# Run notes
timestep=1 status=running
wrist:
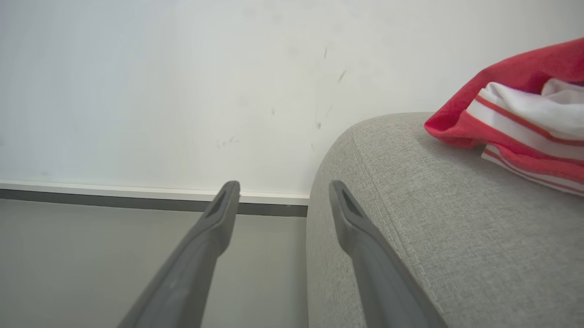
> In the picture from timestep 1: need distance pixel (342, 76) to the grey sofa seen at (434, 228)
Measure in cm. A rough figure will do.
Going straight from pixel (342, 76) to the grey sofa seen at (434, 228) covers 32cm.
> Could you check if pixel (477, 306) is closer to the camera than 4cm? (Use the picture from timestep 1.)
No.
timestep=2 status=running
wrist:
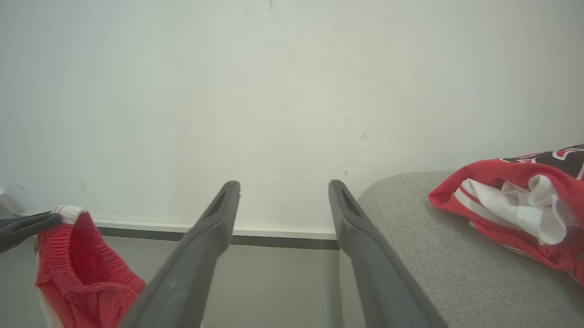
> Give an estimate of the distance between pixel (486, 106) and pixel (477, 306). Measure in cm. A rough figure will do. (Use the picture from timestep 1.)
The vector from pixel (486, 106) to pixel (477, 306) has a length of 12cm.
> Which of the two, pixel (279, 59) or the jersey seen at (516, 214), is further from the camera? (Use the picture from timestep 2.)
When pixel (279, 59) and the jersey seen at (516, 214) are compared by camera distance, the farther is pixel (279, 59).
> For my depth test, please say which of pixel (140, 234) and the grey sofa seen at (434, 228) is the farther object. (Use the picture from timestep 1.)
Comparing pixel (140, 234) with the grey sofa seen at (434, 228), the object at greater depth is pixel (140, 234).
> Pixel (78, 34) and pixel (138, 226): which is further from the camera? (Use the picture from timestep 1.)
Looking at pixel (78, 34) and pixel (138, 226), the one further back is pixel (138, 226).
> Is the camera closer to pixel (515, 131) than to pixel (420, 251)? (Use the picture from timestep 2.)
No.
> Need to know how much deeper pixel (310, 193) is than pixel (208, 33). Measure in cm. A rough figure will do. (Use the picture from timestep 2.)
The depth offset of pixel (310, 193) relative to pixel (208, 33) is 14cm.
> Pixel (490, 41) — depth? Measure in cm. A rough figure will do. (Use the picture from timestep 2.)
The distance between the lens and pixel (490, 41) is 36cm.
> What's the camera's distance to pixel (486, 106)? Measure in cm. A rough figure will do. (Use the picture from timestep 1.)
The camera is separated from pixel (486, 106) by 14cm.
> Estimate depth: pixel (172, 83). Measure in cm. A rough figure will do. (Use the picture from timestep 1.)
Seen from the camera, pixel (172, 83) lies at a depth of 39cm.
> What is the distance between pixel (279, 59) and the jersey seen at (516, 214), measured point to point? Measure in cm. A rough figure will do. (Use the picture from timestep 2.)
The distance from pixel (279, 59) to the jersey seen at (516, 214) is 41cm.
